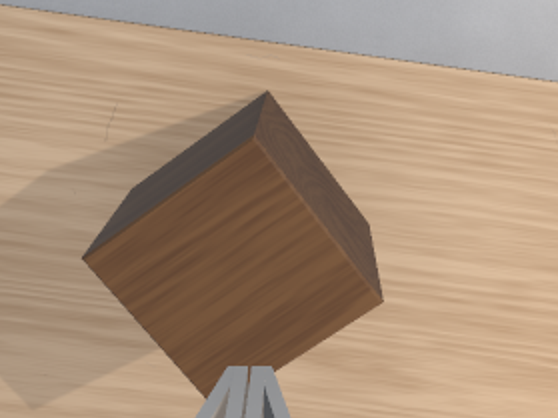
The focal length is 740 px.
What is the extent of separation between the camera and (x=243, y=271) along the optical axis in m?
0.185

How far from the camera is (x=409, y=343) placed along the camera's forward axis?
0.251 m

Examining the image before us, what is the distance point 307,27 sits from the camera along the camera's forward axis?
0.218 metres

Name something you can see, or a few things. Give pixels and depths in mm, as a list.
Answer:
- cube (239, 251): 183 mm

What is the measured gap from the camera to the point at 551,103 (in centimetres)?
21.9

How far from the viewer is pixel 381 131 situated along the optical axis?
0.225m

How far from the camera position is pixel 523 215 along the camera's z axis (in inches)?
9.16
